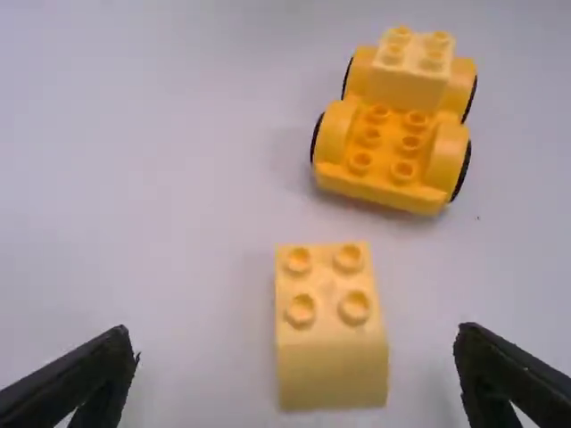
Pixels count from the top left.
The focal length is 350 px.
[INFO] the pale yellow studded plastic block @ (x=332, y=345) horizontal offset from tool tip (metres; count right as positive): +0.01
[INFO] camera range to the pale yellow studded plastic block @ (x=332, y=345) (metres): 0.10
